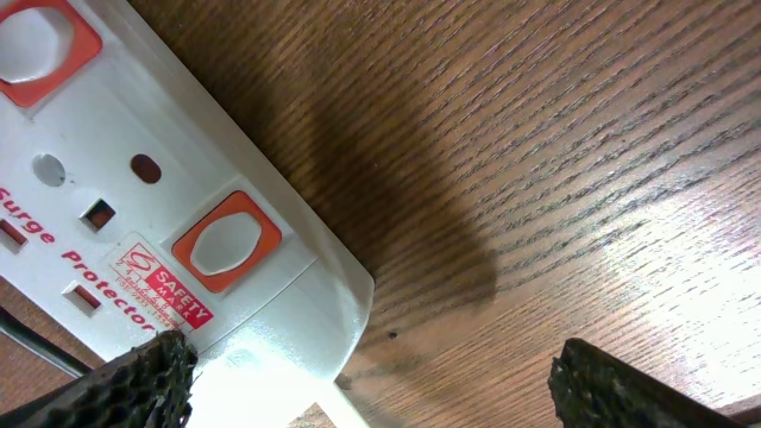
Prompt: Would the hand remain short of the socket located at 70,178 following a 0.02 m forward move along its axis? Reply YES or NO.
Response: NO

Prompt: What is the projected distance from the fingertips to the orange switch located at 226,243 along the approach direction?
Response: 0.009 m

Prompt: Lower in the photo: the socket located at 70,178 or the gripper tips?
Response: the gripper tips

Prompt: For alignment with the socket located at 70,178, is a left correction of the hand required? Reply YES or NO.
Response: YES

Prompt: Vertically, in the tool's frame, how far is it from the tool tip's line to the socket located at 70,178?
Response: 0.042 m up

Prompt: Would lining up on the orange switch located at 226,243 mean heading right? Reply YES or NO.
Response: NO

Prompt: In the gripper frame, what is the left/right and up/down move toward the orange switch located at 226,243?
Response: 0.036 m left / 0.026 m up

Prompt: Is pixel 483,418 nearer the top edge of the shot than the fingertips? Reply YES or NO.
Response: NO

